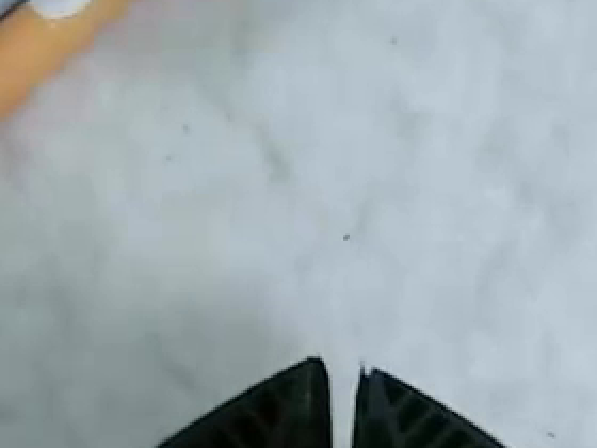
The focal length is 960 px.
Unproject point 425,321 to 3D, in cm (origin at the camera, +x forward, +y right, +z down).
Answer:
(16.4, 2.2, 1.7)

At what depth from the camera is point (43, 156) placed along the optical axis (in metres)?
0.17

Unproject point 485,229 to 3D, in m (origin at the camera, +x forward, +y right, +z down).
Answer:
(0.169, 0.033, 0.001)

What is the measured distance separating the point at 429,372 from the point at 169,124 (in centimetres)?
6.3

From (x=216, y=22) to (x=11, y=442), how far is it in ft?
0.26

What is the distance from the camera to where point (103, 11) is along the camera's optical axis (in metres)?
0.17

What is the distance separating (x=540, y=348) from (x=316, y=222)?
45mm

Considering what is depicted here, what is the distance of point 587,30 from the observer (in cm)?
18.1

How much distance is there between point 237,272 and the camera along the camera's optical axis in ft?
0.55

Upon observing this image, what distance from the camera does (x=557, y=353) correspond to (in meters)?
0.16

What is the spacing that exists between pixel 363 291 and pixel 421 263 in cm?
1.1

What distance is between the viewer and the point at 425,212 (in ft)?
0.56

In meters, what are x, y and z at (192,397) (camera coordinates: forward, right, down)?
(0.161, -0.017, 0.029)

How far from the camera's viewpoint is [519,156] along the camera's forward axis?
174 mm

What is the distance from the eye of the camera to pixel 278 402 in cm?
12.6

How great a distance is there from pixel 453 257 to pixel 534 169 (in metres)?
0.02

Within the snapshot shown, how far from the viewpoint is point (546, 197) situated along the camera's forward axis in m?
0.17
